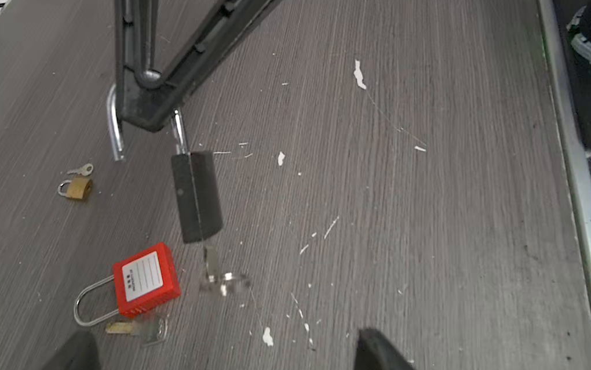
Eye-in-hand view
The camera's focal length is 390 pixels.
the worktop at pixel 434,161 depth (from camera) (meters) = 0.341
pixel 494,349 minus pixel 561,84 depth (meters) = -0.075
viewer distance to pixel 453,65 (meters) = 0.381
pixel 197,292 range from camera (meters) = 0.310
